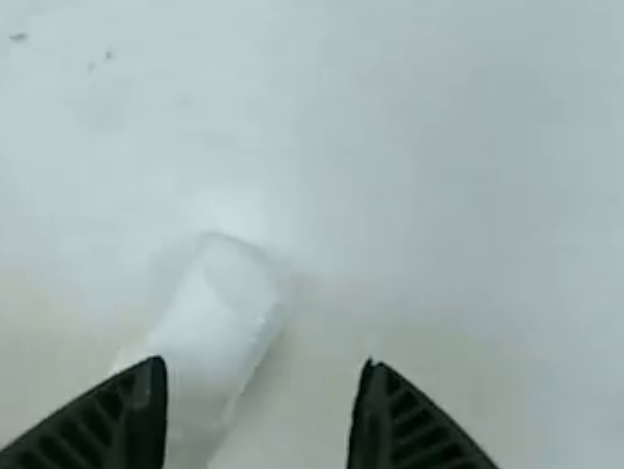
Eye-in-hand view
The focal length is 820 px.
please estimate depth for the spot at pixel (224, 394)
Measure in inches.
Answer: The camera is 5.7 inches from the spot at pixel (224, 394).
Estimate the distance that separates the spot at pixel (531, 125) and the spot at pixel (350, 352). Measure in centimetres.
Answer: roughly 5.1 centimetres
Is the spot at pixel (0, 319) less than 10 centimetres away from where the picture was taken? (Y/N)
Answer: N
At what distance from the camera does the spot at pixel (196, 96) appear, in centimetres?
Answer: Maybe 12.5 centimetres.
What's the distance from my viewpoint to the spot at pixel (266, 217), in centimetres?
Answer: Depth: 13.8 centimetres.
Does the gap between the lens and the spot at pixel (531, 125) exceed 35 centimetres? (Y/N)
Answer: N
